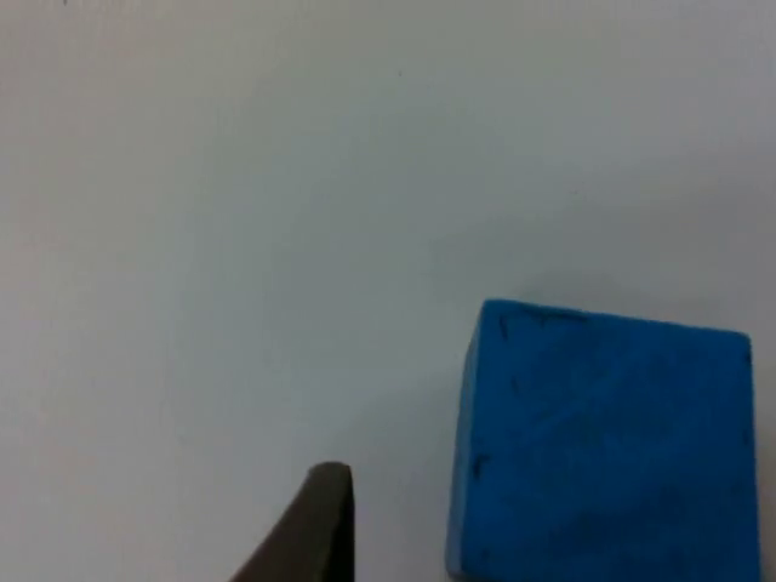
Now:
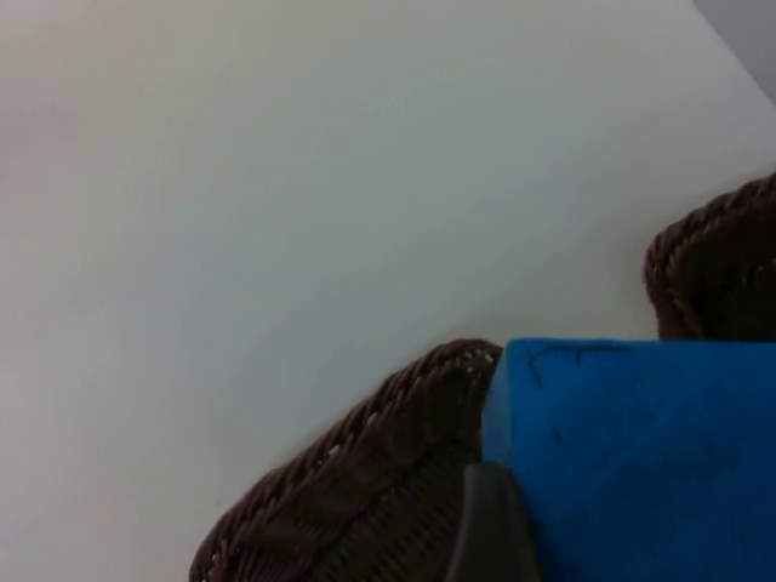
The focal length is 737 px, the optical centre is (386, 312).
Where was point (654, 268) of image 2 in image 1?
out of view
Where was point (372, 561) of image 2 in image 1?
out of view
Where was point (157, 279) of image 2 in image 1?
[270, 366]
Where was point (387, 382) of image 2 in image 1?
out of view
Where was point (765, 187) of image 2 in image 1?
out of view
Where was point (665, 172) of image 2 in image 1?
out of view
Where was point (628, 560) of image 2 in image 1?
on the gripper
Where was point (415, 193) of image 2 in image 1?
out of view
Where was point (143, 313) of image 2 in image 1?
[233, 448]
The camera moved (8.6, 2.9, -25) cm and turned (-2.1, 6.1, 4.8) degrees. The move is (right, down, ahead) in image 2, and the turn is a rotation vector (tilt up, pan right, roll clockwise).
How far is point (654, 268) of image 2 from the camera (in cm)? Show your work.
Same point in image 1: out of view, so can't triangulate
Estimated depth ≈ 38.3 cm
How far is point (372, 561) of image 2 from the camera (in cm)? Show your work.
Same point in image 1: out of view, so can't triangulate
Estimated depth ≈ 37.9 cm
